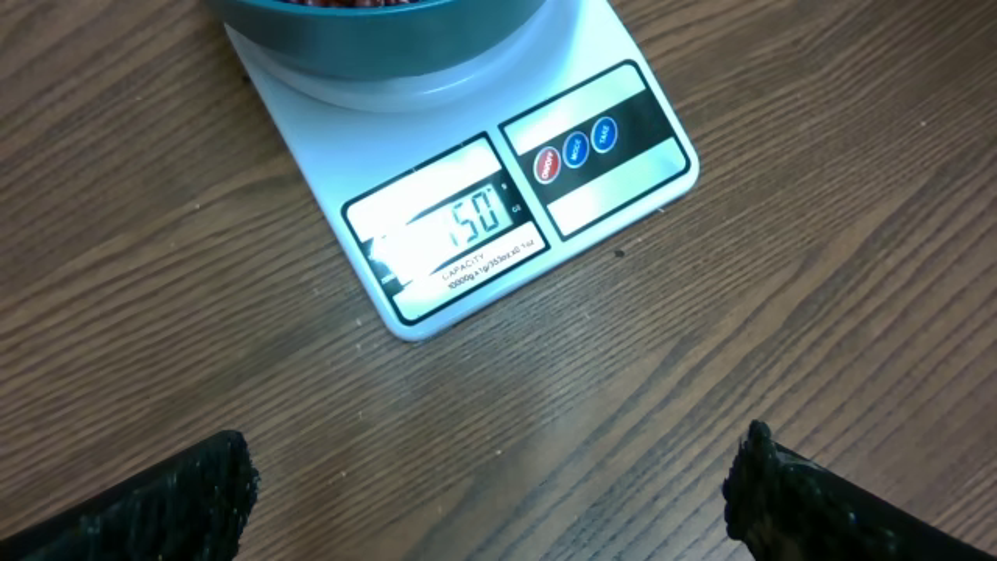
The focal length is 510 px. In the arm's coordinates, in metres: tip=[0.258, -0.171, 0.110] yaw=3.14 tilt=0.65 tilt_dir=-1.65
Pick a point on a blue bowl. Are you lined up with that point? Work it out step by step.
Blue bowl: pixel (365, 44)
Spot straight below the gripper: (480, 416)
Error right in the picture ≈ -0.037 m
Error up in the picture ≈ 0.107 m
Picture right, in the arm's axes = (cos(yaw), sin(yaw)) = (cos(3.14), sin(3.14)) = (-1.000, 0.002)
Picture up, in the arm's axes = (-sin(yaw), cos(yaw)) = (-0.002, -1.000)
Move = error right * picture right + error up * picture up = -0.037 * (-1.000, 0.002) + 0.107 * (-0.002, -1.000) = (0.037, -0.107) m
Goal = tip + move = (0.258, -0.171) + (0.037, -0.107) = (0.295, -0.278) m
Distance to move = sqrt(0.037^2 + (-0.107)^2) = 0.113 m
Lined up (within 0.02 m)? 0.113 >= 0.02, so no
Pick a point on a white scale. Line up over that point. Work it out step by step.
White scale: pixel (483, 164)
Spot straight below the gripper: (480, 416)
Error right in the picture ≈ -0.002 m
Error up in the picture ≈ 0.102 m
Picture right, in the arm's axes = (cos(yaw), sin(yaw)) = (cos(3.14), sin(3.14)) = (-1.000, 0.002)
Picture up, in the arm's axes = (-sin(yaw), cos(yaw)) = (-0.002, -1.000)
Move = error right * picture right + error up * picture up = -0.002 * (-1.000, 0.002) + 0.102 * (-0.002, -1.000) = (0.002, -0.102) m
Goal = tip + move = (0.258, -0.171) + (0.002, -0.102) = (0.260, -0.273) m
Distance to move = sqrt(0.002^2 + (-0.102)^2) = 0.102 m
Lined up to begin with (within 0.02 m)? 0.102 >= 0.02, so no
